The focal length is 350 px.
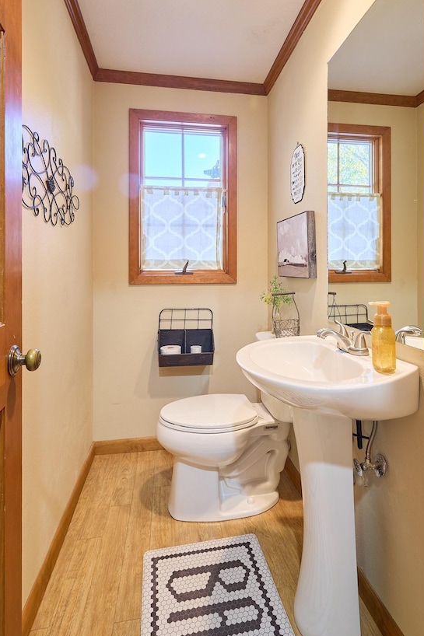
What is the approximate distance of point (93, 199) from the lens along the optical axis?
2252mm

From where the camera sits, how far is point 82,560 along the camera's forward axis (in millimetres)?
1545

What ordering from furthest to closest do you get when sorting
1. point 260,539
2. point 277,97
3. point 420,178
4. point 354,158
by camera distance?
point 277,97
point 260,539
point 354,158
point 420,178

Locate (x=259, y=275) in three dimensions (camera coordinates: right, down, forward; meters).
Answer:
(0.34, -0.31, 2.47)

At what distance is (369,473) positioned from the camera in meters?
1.27

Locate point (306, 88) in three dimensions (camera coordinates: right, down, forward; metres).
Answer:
(0.48, -1.16, 1.68)

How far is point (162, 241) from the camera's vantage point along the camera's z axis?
7.88 feet

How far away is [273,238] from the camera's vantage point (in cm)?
232

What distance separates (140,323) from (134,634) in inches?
61.5

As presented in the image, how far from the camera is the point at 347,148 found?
4.42 feet

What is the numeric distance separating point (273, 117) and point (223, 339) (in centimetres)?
155

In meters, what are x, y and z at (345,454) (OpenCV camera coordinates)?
(0.42, 0.43, 1.12)

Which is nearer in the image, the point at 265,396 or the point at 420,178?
the point at 420,178

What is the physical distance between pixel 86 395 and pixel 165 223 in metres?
1.23

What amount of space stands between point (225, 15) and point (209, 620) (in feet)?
8.59

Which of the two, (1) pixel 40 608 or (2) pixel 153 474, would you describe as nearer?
(1) pixel 40 608

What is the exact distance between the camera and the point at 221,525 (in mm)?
1750

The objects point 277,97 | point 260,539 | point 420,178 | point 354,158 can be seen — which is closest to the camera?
point 420,178

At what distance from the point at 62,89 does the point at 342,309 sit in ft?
5.18

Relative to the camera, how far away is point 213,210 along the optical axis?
95.2 inches

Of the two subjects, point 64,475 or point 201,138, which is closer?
point 64,475

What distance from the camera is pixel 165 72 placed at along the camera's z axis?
219 cm

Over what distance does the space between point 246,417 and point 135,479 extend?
0.88m
